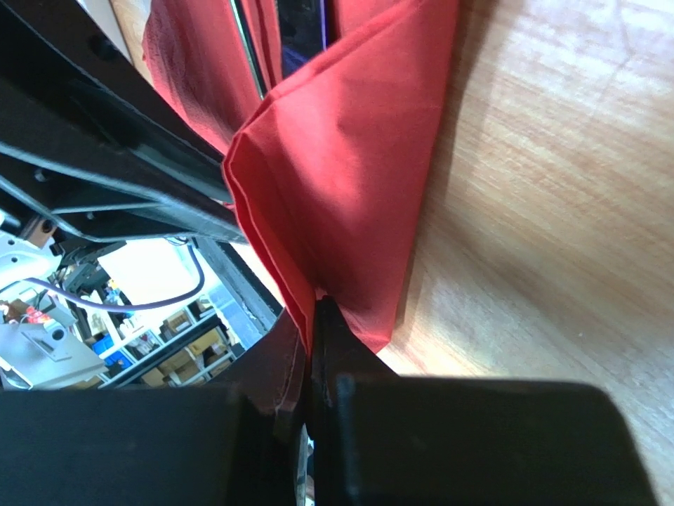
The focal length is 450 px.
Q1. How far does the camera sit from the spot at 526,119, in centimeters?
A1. I'd say 7.0 centimeters.

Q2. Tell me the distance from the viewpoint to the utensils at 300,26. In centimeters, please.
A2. 9.9 centimeters.

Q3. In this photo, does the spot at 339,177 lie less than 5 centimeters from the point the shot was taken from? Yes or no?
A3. no

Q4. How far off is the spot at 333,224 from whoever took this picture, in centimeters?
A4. Estimated at 11.5 centimeters.

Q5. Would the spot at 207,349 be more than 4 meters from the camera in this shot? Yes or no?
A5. yes

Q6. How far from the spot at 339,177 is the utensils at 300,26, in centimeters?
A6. Just about 3.4 centimeters.

